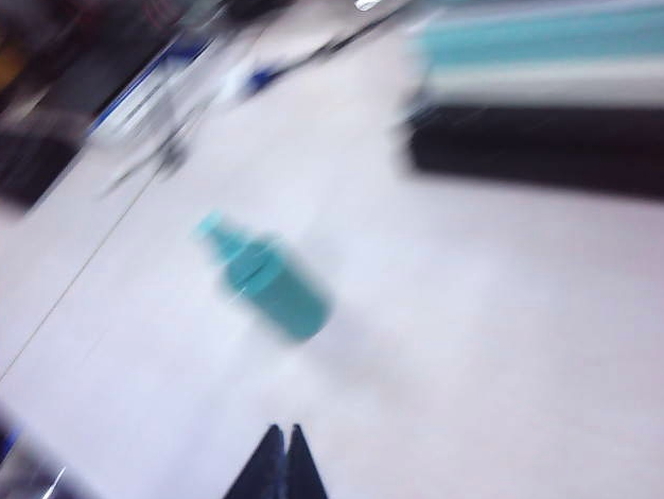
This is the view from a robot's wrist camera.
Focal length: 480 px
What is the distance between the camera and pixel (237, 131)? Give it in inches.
I'd estimate 21.4 inches.
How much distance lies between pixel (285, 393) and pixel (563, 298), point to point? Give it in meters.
That's roughly 0.186 meters.
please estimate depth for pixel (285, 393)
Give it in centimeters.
Roughly 32.9 centimeters from the viewpoint.
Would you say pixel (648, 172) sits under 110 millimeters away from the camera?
No
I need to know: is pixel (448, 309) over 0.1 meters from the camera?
Yes
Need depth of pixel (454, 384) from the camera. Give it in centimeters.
It's roughly 28.4 centimeters from the lens.
